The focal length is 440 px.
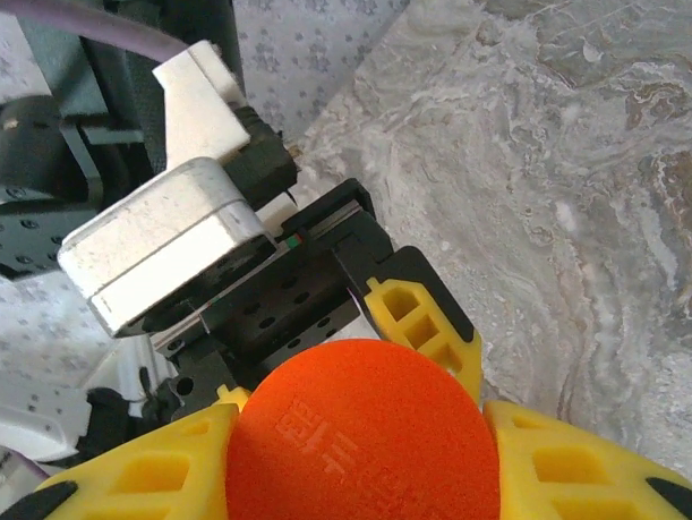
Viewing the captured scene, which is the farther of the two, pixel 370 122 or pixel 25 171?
pixel 370 122

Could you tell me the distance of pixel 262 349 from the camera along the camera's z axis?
0.595 ft

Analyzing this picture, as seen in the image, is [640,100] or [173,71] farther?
[640,100]

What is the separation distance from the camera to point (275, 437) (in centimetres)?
7.9

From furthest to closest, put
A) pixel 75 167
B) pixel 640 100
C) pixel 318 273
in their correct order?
pixel 640 100, pixel 75 167, pixel 318 273

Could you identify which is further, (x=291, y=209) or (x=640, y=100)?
(x=640, y=100)

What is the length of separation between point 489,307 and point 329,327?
0.229 metres

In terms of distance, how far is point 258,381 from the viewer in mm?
171

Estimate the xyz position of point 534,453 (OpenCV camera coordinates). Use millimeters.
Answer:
(31, 32, 72)

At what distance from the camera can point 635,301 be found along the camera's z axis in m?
0.316

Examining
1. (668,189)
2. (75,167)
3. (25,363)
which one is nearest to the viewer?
(75,167)

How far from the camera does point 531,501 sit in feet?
0.210

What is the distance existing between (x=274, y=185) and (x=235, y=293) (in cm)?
5.4

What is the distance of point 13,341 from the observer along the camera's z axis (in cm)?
74.1

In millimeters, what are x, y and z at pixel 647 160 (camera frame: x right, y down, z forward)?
(245, -81, 353)

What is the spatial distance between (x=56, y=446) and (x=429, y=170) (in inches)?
19.01

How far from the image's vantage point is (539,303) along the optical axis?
35.9 centimetres

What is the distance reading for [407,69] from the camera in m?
0.605

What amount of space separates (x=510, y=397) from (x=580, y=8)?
16.13 inches

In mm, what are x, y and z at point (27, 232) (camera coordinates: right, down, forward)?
(-134, -11, 187)

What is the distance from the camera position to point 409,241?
474mm

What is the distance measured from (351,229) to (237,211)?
0.216ft
